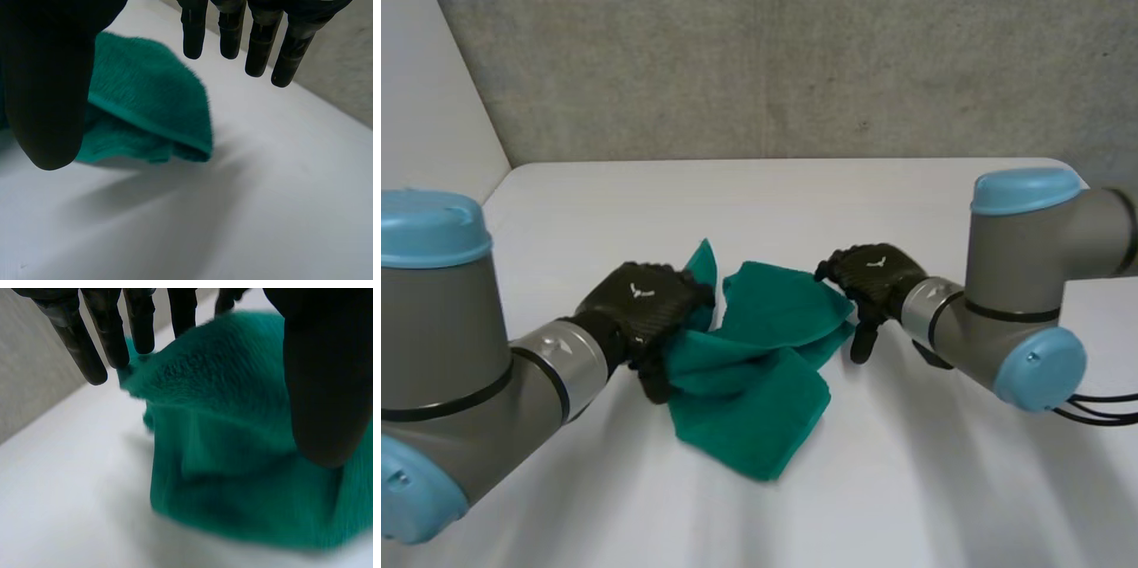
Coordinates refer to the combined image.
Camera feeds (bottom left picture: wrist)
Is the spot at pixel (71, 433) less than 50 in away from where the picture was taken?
Yes

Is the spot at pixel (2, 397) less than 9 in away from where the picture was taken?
No

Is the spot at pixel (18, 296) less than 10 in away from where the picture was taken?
No

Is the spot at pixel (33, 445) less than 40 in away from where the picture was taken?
Yes

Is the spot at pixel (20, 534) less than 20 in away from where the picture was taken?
Yes

